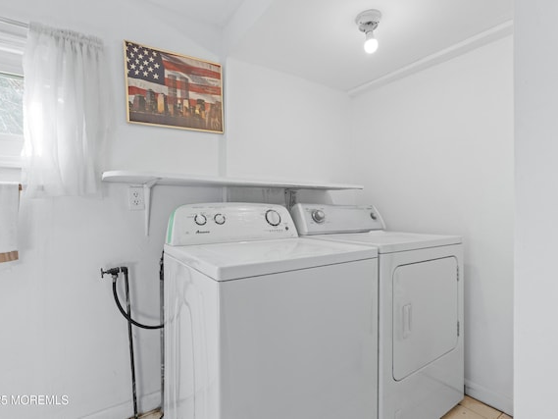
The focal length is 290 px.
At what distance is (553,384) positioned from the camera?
0.48 meters

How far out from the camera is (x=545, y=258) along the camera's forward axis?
1.60 feet

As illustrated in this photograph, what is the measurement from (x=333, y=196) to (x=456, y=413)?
5.13 feet

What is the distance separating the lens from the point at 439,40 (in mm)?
1687

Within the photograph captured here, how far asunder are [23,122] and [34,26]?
1.45ft

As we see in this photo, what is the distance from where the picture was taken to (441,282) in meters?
1.49

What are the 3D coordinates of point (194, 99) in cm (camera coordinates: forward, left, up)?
(177, 52, 67)

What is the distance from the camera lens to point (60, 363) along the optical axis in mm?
1417

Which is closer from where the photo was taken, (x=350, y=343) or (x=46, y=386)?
(x=350, y=343)

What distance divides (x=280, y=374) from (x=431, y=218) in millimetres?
1487

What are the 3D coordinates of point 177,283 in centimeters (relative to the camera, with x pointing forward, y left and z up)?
(126, 44, -32)

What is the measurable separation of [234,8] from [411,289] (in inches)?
72.1

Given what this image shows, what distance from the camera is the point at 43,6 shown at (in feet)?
4.61

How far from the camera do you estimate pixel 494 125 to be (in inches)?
63.3

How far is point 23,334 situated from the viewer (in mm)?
1352

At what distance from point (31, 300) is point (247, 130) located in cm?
146

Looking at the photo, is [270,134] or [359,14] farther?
[270,134]

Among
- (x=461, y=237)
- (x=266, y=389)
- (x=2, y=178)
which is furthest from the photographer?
(x=461, y=237)

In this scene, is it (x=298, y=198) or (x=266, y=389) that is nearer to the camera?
(x=266, y=389)

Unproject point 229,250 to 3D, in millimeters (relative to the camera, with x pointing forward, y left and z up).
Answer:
(1218, 206, -174)

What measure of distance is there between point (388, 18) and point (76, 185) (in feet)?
5.83

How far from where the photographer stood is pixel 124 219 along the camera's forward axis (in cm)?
158

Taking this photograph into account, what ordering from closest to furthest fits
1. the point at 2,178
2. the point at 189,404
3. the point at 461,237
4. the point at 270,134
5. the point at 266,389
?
the point at 266,389 < the point at 189,404 < the point at 2,178 < the point at 461,237 < the point at 270,134
